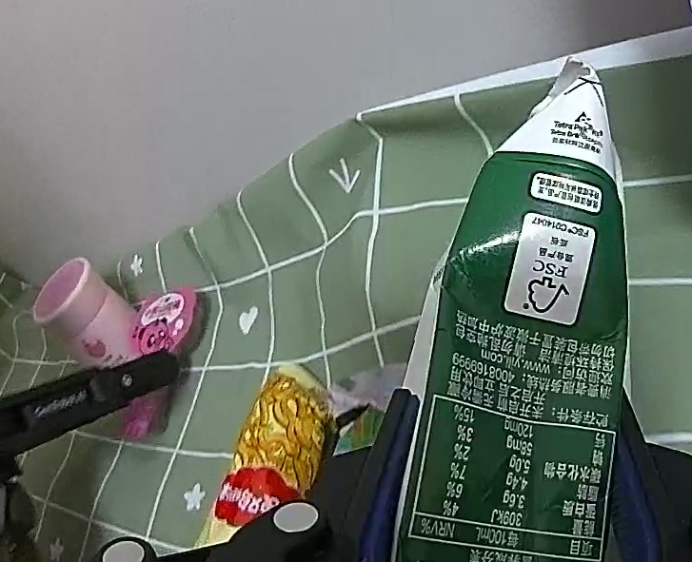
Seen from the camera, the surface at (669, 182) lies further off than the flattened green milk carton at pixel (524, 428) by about 10 centimeters.
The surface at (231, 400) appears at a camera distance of 30 centimeters.
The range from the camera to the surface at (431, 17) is 21 centimeters.
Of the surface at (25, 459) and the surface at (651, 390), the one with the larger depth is the surface at (25, 459).
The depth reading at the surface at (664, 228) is 17 centimeters.
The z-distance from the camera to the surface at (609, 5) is 18 centimeters.
